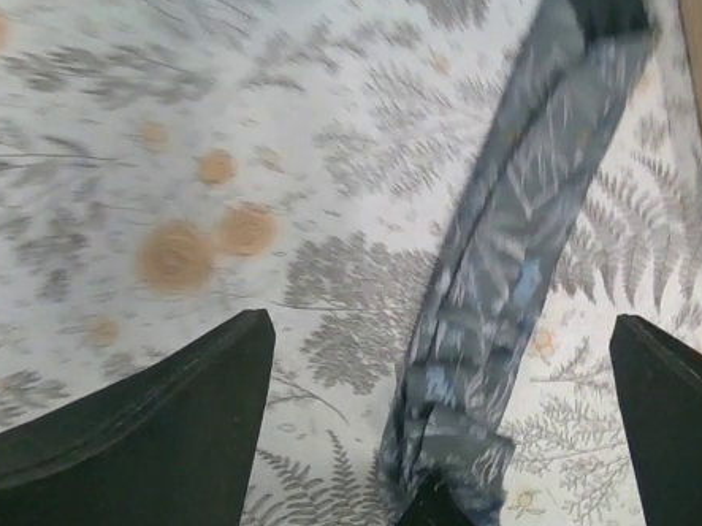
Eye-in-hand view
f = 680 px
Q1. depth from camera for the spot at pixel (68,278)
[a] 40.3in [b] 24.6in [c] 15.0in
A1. [c]

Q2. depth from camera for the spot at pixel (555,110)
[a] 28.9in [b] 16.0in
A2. [b]

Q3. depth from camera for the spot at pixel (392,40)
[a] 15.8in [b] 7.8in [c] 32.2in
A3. [a]

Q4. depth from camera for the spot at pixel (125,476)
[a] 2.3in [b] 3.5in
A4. [b]

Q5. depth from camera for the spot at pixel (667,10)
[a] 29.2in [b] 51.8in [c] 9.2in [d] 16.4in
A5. [d]

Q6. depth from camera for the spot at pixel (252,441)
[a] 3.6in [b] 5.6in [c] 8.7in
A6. [b]

